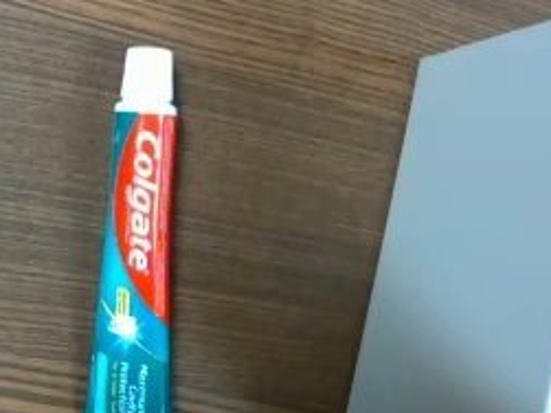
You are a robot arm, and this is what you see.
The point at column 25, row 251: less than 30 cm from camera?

Yes

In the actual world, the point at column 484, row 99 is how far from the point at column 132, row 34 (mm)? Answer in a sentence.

Taking depth into account, the point at column 484, row 99 and the point at column 132, row 34 are 123 mm apart.

